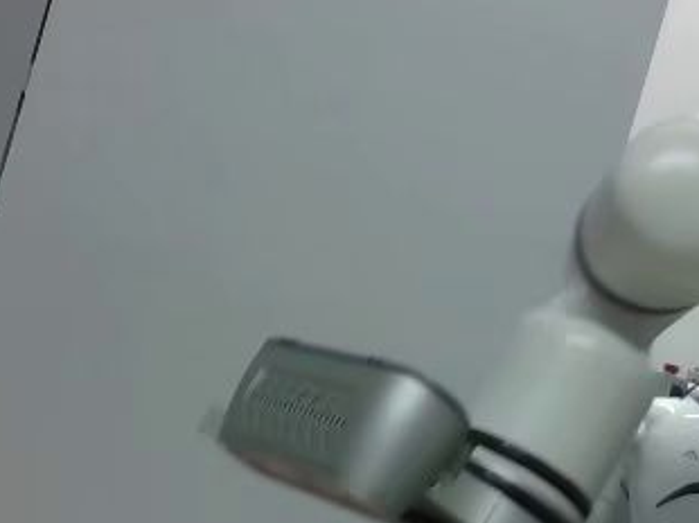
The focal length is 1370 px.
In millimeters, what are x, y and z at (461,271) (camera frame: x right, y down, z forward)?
(71, 7, 896)

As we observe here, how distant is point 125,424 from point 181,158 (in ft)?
0.60

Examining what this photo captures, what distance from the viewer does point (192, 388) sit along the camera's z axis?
0.90 metres

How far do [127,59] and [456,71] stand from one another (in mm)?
220

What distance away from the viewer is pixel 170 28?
36.71 inches

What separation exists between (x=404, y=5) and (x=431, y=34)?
0.087ft

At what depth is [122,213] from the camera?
92.1cm

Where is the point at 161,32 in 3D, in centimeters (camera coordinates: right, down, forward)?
(-12.7, -15.5, 93.3)

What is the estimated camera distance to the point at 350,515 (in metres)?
0.88

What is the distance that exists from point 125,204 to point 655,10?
359 mm

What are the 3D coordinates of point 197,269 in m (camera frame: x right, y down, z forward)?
(-0.101, 0.005, 0.912)

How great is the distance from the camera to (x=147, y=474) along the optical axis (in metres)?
0.90

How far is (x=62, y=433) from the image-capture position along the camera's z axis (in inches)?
35.67

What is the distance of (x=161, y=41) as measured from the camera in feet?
3.06

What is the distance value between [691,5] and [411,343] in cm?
183.3

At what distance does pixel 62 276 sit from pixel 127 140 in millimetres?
102

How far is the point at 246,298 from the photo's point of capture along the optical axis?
907mm

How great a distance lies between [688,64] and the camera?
2559 mm
